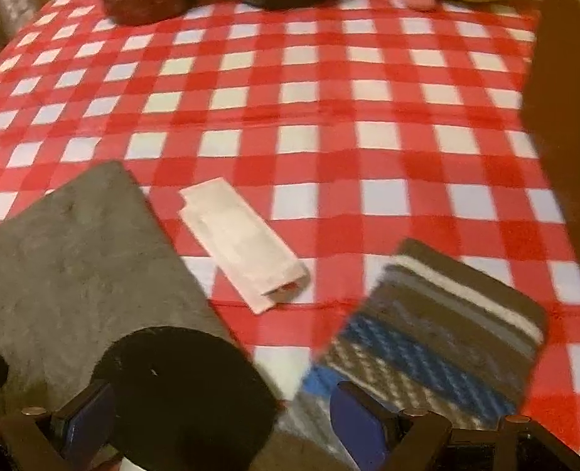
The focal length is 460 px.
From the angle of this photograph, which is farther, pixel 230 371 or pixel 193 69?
pixel 193 69

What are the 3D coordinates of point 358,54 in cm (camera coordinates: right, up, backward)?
(6.0, 15.1, -37.2)

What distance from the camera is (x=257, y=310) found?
0.235 metres

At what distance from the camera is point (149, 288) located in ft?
0.782

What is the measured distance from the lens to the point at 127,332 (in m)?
0.220

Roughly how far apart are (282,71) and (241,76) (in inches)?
1.31

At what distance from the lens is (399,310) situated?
0.204 meters

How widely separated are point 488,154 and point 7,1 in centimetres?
175.0

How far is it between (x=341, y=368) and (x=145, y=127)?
0.238 metres

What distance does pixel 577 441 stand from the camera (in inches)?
6.85

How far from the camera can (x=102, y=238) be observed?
0.858 ft

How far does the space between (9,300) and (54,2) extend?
0.503 m

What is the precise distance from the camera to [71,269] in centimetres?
24.9

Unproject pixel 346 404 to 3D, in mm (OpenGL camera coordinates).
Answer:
(15, -43, -114)

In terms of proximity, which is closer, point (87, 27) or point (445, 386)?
point (445, 386)

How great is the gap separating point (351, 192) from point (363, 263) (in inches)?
1.99

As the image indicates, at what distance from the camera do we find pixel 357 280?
0.784 ft

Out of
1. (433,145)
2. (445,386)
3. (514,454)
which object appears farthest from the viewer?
(433,145)

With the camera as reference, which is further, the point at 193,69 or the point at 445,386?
the point at 193,69

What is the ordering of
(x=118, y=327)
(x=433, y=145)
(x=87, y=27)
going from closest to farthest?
1. (x=118, y=327)
2. (x=433, y=145)
3. (x=87, y=27)

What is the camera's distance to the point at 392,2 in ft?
1.430

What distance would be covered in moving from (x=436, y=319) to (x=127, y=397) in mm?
140

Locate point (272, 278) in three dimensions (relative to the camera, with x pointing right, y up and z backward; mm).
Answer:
(-8, -21, -232)
